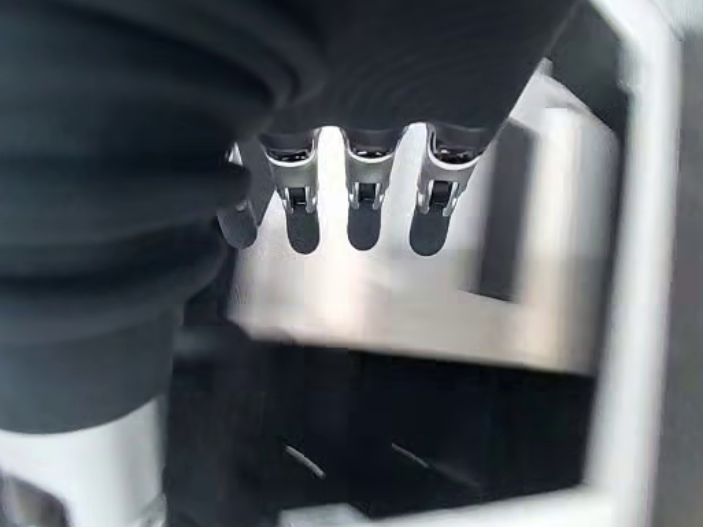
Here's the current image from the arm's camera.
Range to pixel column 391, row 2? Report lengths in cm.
roughly 6.3 cm
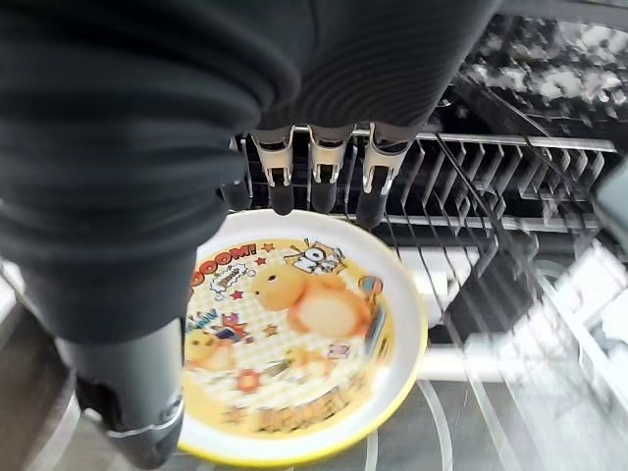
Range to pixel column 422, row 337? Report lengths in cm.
roughly 21.1 cm
